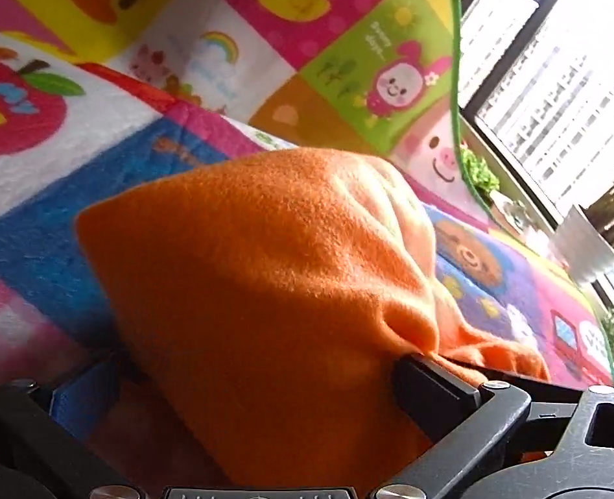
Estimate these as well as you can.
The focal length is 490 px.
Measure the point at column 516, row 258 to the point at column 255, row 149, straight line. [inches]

12.8 inches

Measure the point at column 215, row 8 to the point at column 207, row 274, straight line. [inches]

20.6 inches

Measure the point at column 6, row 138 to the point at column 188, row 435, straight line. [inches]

7.8 inches

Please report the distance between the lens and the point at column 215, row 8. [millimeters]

542 millimeters

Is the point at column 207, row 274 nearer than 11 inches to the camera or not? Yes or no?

Yes

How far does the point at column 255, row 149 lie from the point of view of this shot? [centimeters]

37.1 centimeters

